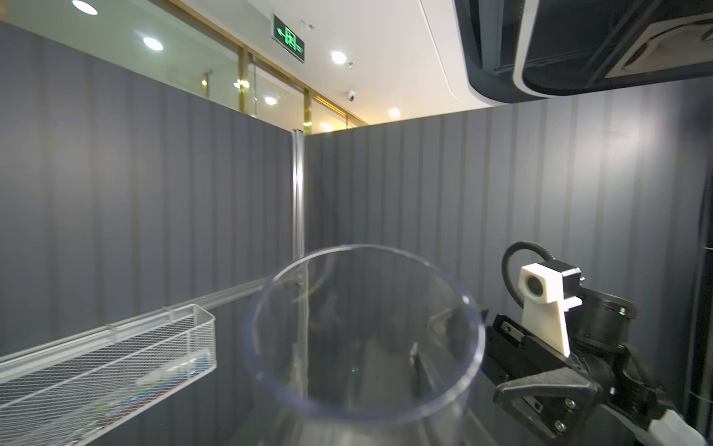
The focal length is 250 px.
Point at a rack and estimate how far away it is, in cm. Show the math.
Pixel: (85, 383)
Opposite edges: (92, 333), (120, 423)
Apparent size = sqrt((120 - 92)**2 + (423 - 333)**2) = 94 px
True size ~ 15.7 cm
Depth = focal length * true size / apparent size = 250 * 15.7 / 94 = 41.8 cm
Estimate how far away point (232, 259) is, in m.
0.720
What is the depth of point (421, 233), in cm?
73.0
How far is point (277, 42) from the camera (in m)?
1.755
